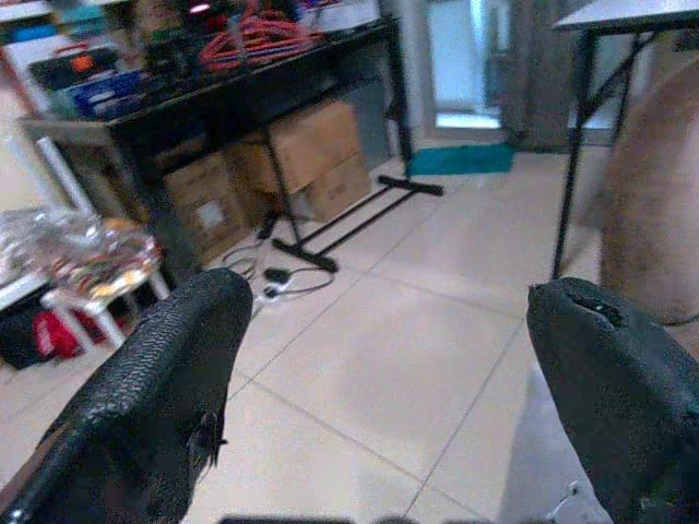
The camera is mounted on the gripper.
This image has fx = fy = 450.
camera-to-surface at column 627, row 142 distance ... 654 millimeters.
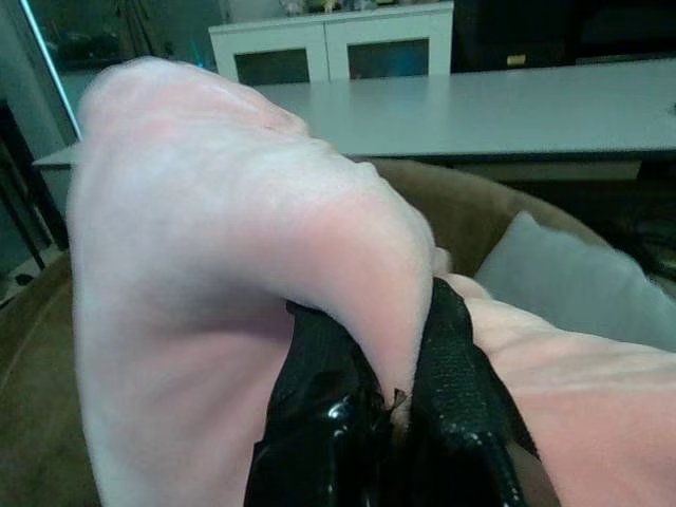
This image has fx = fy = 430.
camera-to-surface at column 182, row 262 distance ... 91 millimeters.
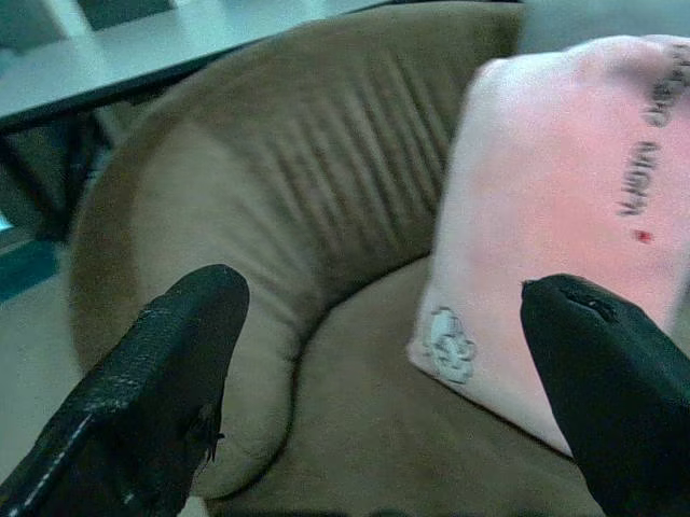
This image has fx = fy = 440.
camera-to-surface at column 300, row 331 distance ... 639 millimeters.
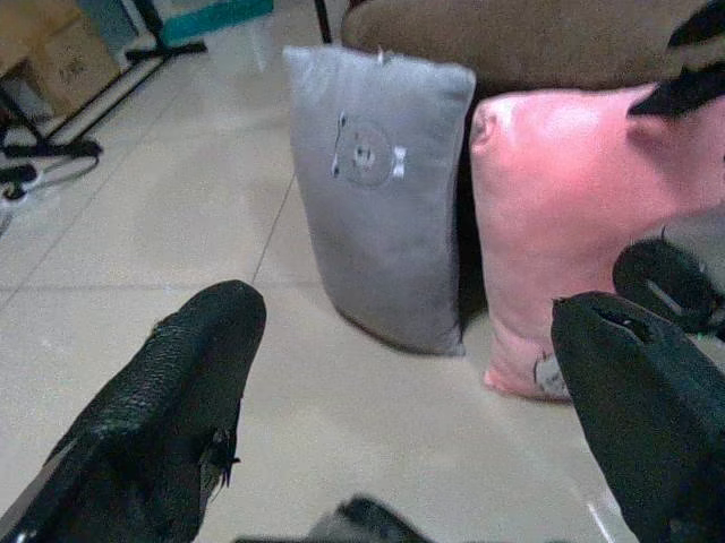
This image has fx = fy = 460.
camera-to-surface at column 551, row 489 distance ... 554 millimeters.
